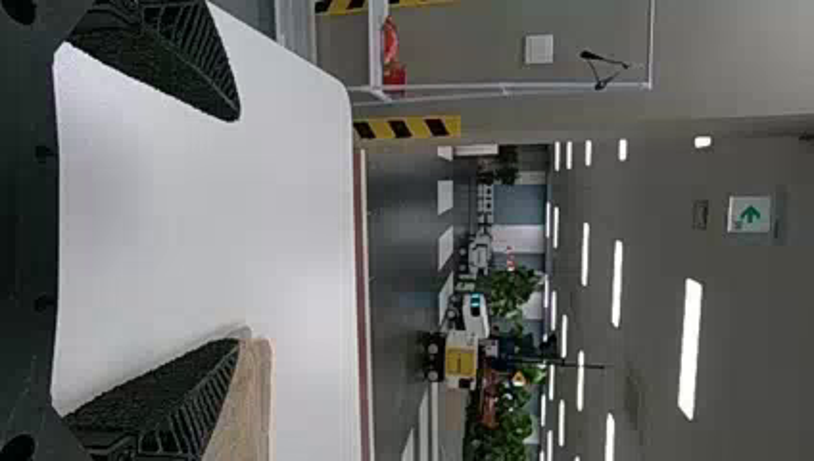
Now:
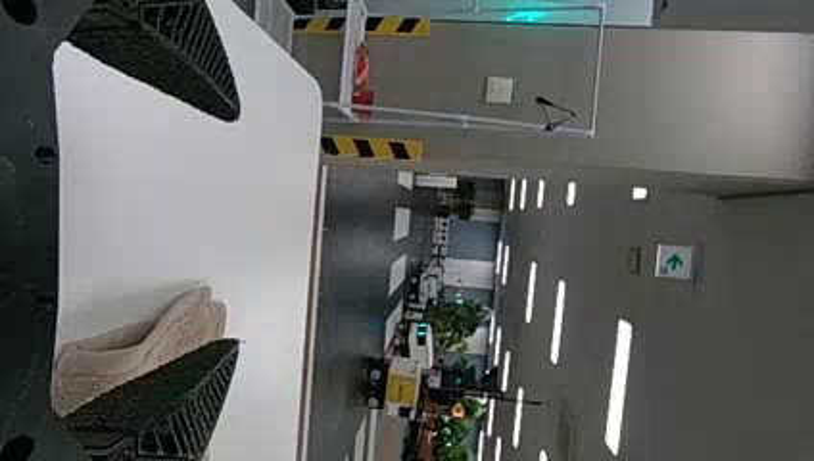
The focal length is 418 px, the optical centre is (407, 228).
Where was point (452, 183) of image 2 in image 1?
[493, 149]
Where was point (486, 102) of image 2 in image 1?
[526, 64]
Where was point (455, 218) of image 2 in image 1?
[499, 183]
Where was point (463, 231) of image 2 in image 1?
[509, 196]
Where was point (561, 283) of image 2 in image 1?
[618, 244]
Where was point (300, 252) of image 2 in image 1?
[342, 274]
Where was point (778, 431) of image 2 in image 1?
out of view
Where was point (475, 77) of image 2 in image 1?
[511, 39]
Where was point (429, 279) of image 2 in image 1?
[477, 249]
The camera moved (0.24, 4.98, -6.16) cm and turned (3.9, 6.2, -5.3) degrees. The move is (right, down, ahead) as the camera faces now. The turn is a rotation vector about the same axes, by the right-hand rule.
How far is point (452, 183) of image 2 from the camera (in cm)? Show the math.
Match in image 1: (493, 149)
Lens distortion: small
With the camera's turn undone = (493, 149) rotated by (-3.9, -6.2, 5.3) degrees = (452, 185)
Disparity in y = 185 - 183 = 2 px, too small to triangulate
Depth ≈ 954.8 cm
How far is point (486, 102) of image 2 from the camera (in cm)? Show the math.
Match in image 1: (526, 64)
Lens distortion: small
With the camera's turn undone = (526, 64) rotated by (-3.9, -6.2, 5.3) degrees = (489, 109)
Disparity in y = 109 - 102 = 7 px, too small to triangulate
Depth ≈ 207.7 cm
